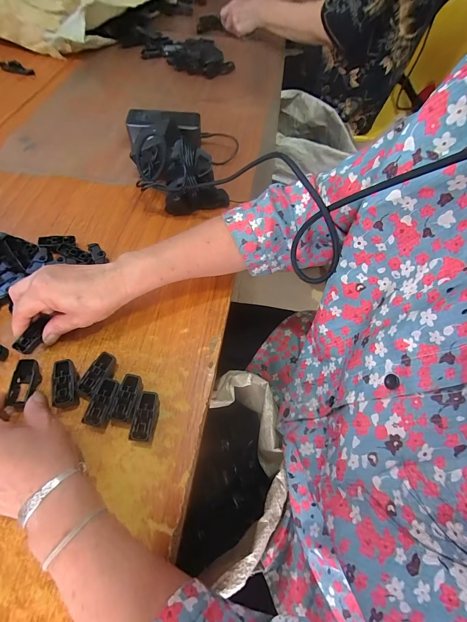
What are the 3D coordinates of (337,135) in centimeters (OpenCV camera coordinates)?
(31.5, -53.6, 87.3)

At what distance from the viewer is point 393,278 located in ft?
0.832

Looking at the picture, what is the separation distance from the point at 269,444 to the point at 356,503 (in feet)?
0.609

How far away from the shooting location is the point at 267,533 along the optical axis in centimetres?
33.1

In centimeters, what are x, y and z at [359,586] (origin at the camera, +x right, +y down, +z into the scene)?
(8.0, 17.6, 18.3)

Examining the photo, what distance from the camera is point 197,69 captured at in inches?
28.65

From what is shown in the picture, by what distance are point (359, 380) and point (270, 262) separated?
0.179 meters

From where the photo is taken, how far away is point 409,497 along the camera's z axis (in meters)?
0.184

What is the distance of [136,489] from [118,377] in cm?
11.9

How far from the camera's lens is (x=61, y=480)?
23.8 centimetres

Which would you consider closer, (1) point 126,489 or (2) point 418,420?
(2) point 418,420

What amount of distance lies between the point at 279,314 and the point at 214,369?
0.202 m

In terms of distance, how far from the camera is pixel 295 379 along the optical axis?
374mm

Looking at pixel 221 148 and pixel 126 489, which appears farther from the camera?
pixel 221 148

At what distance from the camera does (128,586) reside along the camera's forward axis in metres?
0.201

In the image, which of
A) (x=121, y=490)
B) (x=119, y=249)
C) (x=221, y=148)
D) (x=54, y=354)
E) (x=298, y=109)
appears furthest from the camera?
(x=298, y=109)

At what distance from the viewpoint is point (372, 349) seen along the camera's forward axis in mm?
246

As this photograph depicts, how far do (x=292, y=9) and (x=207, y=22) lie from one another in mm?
269

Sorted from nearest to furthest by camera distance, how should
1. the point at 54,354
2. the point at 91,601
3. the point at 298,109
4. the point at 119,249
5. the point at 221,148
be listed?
the point at 91,601
the point at 54,354
the point at 119,249
the point at 221,148
the point at 298,109

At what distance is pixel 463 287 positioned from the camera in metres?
0.183

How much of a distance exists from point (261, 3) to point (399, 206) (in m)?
1.061

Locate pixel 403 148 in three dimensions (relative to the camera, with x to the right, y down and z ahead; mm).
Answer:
(120, -114, 202)

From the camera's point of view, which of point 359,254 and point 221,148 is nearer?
point 359,254
